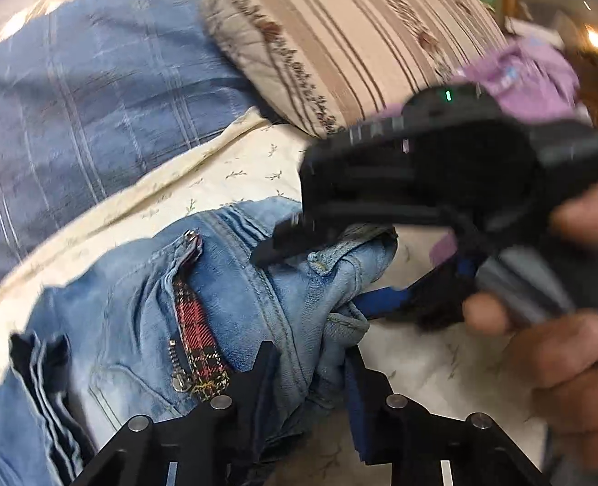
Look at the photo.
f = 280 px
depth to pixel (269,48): 28 centimetres
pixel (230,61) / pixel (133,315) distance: 35 centimetres
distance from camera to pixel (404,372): 17 centimetres
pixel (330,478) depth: 12 centimetres
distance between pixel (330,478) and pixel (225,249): 15 centimetres
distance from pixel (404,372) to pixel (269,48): 35 centimetres
